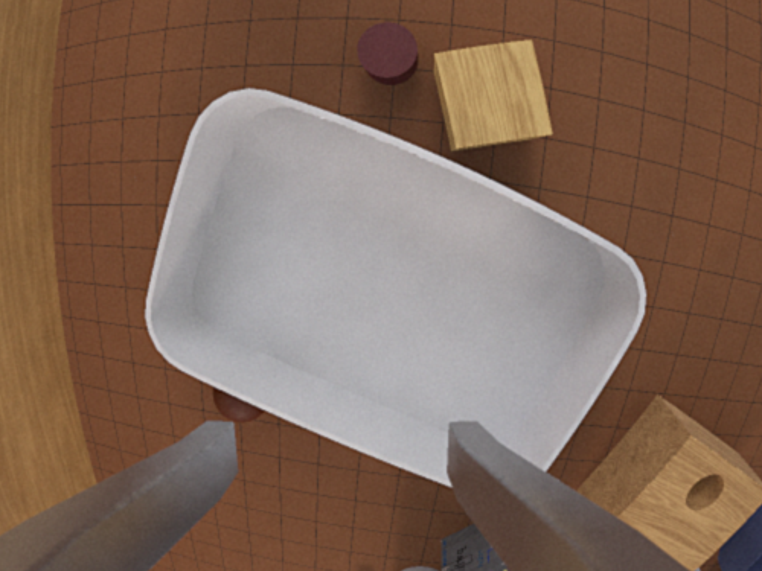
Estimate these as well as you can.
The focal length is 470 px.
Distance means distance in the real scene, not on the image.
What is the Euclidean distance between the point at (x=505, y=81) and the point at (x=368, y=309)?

207 millimeters.

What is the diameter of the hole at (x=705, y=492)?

42 millimeters.

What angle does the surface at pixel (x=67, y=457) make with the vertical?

0 deg.

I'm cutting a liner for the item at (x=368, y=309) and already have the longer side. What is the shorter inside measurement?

206 millimeters.

